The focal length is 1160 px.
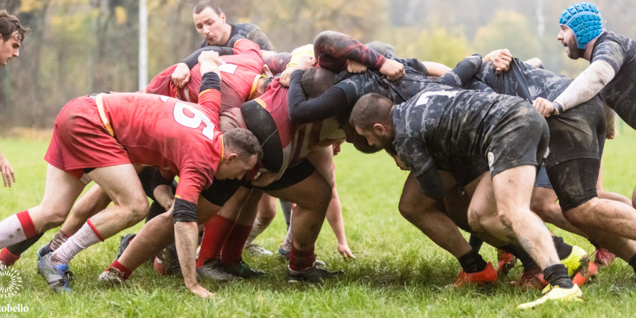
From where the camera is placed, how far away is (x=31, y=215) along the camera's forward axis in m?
8.43

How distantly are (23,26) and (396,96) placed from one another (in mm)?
4041

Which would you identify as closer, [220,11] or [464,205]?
[464,205]

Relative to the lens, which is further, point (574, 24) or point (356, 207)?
point (356, 207)

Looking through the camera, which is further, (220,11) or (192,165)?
(220,11)

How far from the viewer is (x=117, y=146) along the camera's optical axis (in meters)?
8.22

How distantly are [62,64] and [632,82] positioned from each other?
5089 centimetres

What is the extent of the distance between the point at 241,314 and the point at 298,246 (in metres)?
2.60

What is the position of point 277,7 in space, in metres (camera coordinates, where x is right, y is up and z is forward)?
(-2.43, 9.19, 70.37)

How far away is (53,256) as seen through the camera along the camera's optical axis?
840 centimetres

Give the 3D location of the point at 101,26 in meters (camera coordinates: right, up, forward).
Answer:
(-10.72, 6.57, 57.48)

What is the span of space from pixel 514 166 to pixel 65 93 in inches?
2009

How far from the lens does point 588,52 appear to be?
28.6ft

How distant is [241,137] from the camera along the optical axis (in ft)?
26.2

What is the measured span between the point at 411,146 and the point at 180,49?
53780 mm

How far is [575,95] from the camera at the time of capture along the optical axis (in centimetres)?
794

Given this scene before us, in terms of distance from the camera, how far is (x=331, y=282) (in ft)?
29.4

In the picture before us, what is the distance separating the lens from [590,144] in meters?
8.06

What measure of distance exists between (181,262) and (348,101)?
164cm

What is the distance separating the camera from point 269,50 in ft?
40.6

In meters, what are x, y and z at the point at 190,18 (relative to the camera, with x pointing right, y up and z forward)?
(-6.56, 7.18, 59.50)

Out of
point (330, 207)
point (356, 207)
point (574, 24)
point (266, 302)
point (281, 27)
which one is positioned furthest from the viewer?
point (281, 27)

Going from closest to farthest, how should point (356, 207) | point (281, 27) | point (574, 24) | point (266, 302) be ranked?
1. point (266, 302)
2. point (574, 24)
3. point (356, 207)
4. point (281, 27)
